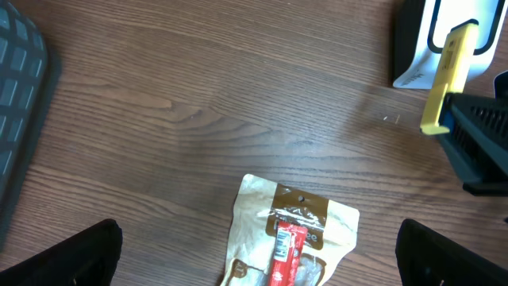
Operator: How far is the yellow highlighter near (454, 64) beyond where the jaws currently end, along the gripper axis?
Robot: About 15.5 cm.
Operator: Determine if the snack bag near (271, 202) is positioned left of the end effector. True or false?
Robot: False.
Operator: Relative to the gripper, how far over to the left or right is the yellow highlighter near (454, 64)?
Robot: Right 17.0 cm.
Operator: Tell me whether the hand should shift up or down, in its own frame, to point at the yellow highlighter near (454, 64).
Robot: Up.
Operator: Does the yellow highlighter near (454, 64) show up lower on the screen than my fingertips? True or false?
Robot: False.
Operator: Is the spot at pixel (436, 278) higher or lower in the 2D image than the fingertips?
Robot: Lower.
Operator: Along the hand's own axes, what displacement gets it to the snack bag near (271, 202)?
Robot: Right 1.9 cm, down 13.3 cm and forward 18.3 cm.
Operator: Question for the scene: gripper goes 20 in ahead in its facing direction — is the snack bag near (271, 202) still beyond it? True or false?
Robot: False.
